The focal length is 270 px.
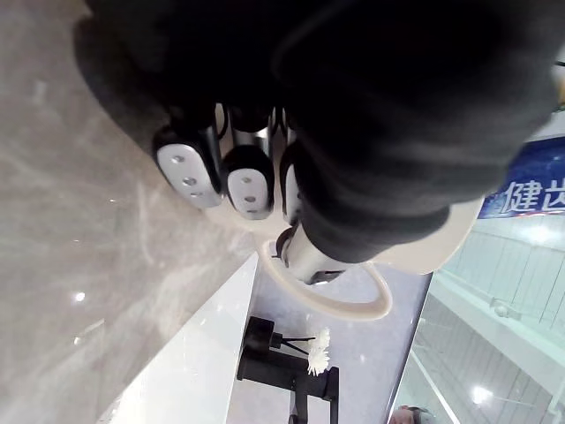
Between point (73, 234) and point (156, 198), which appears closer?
point (73, 234)

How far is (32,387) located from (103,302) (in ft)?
0.098

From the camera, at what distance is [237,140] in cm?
10.3

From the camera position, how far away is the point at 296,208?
9.9 cm

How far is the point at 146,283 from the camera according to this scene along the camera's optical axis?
11.9cm

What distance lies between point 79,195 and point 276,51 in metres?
0.073

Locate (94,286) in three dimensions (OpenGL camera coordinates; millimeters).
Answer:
(-63, -22, -87)

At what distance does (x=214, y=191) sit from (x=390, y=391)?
59.1 cm

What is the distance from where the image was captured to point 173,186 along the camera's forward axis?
0.104m

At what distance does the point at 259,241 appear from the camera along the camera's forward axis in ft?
0.601

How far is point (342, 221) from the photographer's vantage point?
7.7cm

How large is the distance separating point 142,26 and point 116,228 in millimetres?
58

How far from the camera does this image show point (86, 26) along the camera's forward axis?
72 mm

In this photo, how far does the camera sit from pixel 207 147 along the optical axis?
0.094m

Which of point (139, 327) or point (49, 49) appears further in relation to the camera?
point (139, 327)

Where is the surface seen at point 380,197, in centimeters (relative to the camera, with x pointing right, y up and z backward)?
(2.3, 0.6, -6.7)

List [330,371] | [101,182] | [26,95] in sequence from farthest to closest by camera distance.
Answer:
[330,371], [101,182], [26,95]

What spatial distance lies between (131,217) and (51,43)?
5.1cm

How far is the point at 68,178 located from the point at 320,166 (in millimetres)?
74

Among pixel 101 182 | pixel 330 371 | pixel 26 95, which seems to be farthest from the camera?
pixel 330 371

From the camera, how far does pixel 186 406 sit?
39.8 cm

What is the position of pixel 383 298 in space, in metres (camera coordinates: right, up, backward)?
(0.081, -0.067, -0.231)

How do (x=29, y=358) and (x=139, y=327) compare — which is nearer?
(x=29, y=358)
